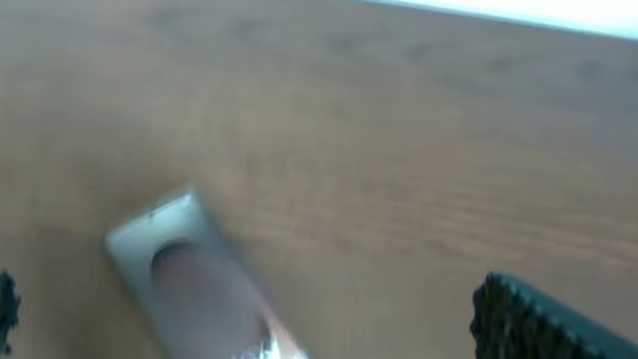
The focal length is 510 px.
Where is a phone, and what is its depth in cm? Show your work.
Pixel: (239, 358)
Opposite edges: (162, 341), (258, 287)
Apparent size = sqrt((258 - 162)**2 + (341 - 287)**2) = 110 px
True size ~ 7.2 cm
Distance = focal length * true size / apparent size = 510 * 7.2 / 110 = 33.4 cm
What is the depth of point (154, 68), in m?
0.481
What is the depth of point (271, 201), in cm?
41.3
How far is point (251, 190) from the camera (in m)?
0.415
